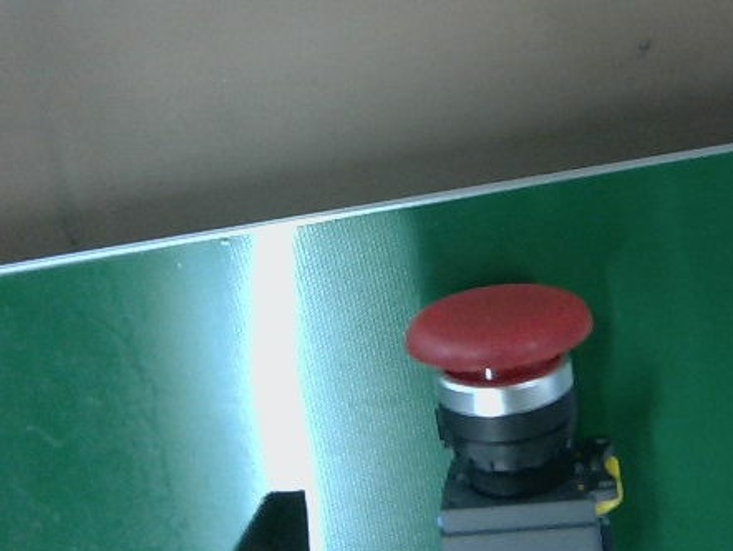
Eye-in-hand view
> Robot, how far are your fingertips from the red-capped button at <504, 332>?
approx 3.6cm
